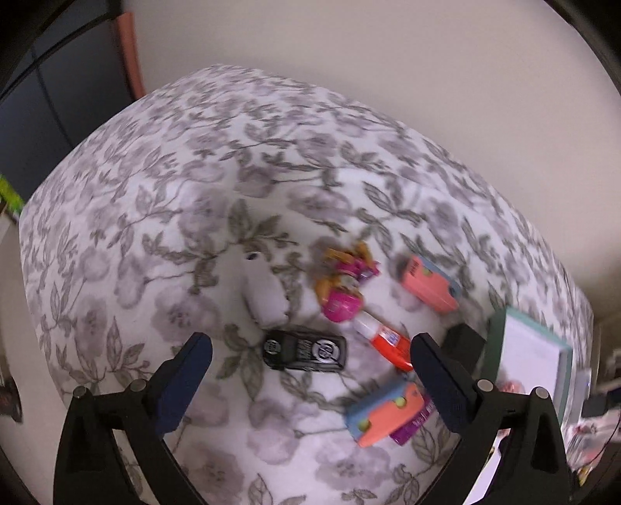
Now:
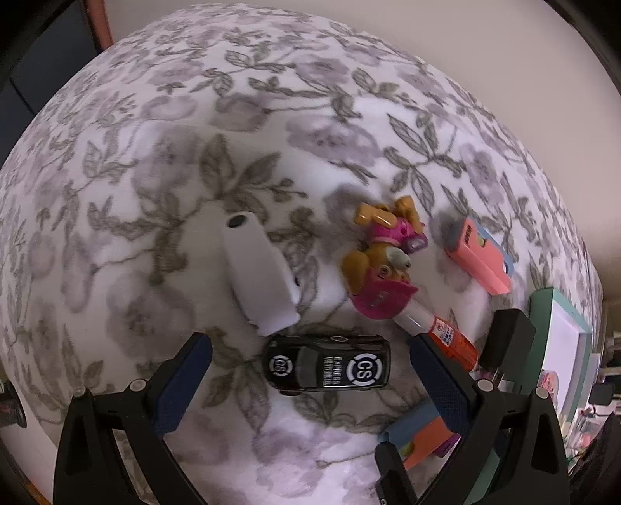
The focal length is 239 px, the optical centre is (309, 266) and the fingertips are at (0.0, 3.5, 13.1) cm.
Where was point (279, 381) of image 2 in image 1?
[270, 357]
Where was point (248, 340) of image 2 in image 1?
[253, 333]
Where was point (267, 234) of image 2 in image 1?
[270, 267]
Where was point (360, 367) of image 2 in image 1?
[322, 349]
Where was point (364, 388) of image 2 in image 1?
[327, 367]
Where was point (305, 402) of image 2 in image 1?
[288, 379]
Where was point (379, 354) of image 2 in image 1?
[335, 342]
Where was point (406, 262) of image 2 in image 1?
[355, 285]
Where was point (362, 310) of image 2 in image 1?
[327, 316]
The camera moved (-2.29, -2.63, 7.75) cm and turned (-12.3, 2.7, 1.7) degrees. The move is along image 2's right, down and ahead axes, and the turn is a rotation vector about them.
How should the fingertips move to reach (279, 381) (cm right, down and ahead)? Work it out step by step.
In image 1: (270, 357)
Lens distortion: small
With the camera's turn undone = (270, 357) rotated by (12.3, -2.7, -1.7) degrees = (263, 304)
Disparity in y = 304 - 381 = -77 px
Pixels from centre = 304 - 266 = 38 px
Depth = (focal length · move down - pixels from centre · move ahead) / disparity = (239 · (-2.63) - 38 · 7.75) / (-77) = (-628.57 - 294.5) / (-77) = -923.07 / (-77) = 12.0 cm
Right of the camera ≈ -1.6 cm
Down from the camera ≈ 6.3 cm
From the fingertips = (right, down, depth) - fingertips = (-1.6, 6.3, 12.0) - (0.0, 3.5, 13.1) = (-1.6, 2.8, -1.1) cm
If I closed now, would that point be between the fingertips? no
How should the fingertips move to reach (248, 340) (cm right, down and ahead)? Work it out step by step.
In image 1: (253, 333)
Lens distortion: small
With the camera's turn undone = (253, 333) rotated by (12.3, -2.7, -1.7) degrees = (244, 282)
Disparity in y = 282 - 340 = -58 px
Pixels from centre = 282 - 266 = 16 px
Depth = (focal length · move down - pixels from centre · move ahead) / disparity = (239 · (-2.63) - 16 · 7.75) / (-58) = (-628.57 - 124) / (-58) = -752.57 / (-58) = 13.0 cm
Right of the camera ≈ -3.5 cm
Down from the camera ≈ 4.3 cm
From the fingertips = (right, down, depth) - fingertips = (-3.5, 4.3, 13.0) - (0.0, 3.5, 13.1) = (-3.5, 0.8, -0.1) cm
If I closed now, would that point be between the fingertips? maybe
